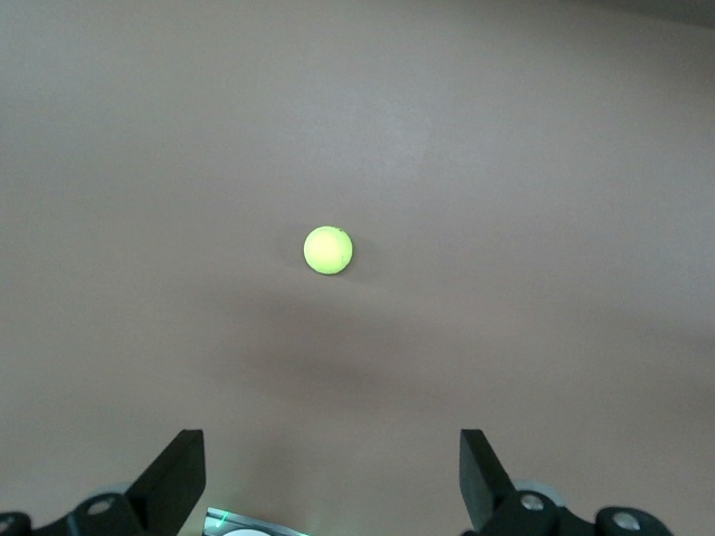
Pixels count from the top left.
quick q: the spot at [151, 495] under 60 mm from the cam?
nope
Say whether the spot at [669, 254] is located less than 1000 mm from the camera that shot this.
yep
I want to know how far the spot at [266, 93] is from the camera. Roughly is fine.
approx. 596 mm
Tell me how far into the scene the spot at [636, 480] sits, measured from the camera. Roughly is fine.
approx. 656 mm
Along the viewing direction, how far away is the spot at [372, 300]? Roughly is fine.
approx. 633 mm
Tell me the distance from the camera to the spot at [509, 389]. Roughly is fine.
approx. 643 mm
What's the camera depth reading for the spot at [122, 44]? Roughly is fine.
approx. 594 mm
